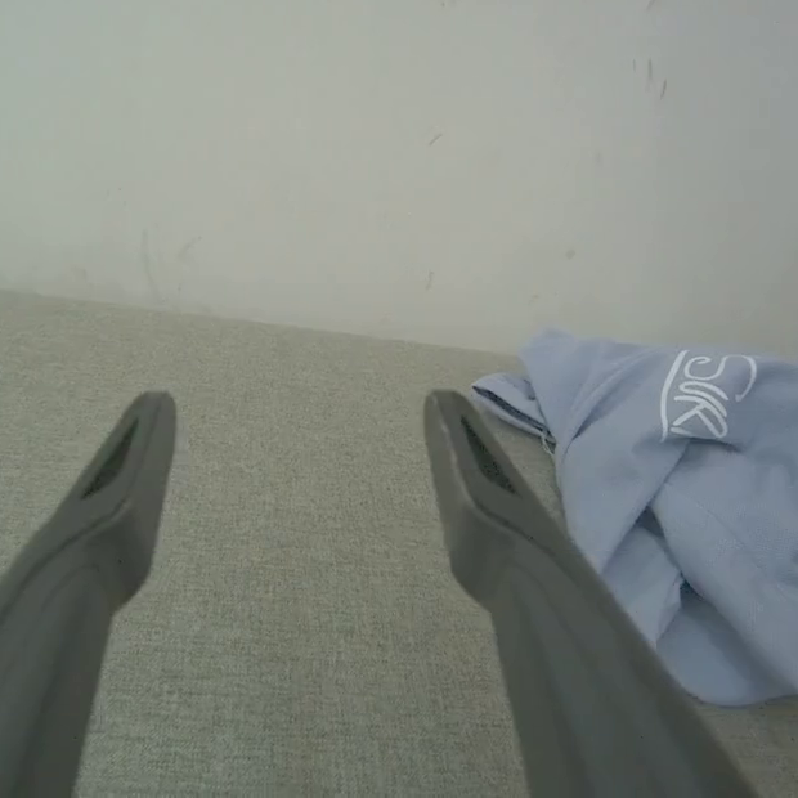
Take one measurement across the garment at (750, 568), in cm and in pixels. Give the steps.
True size ≈ 13.4 cm
Endpoints: (676, 348), (792, 693)
Size in pixels = √((792 - 676)² + (693 - 348)²) = 364 px
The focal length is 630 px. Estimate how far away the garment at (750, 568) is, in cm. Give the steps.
Distance = focal length · true size / size in pixels = 630 · 13.4 / 364 = 23.2 cm
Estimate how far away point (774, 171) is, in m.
0.54
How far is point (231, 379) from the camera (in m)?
0.36
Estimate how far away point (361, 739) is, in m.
0.19
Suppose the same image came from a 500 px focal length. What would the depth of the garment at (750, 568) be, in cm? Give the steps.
Distance = focal length · true size / size in pixels = 500 · 13.4 / 364 = 18.4 cm
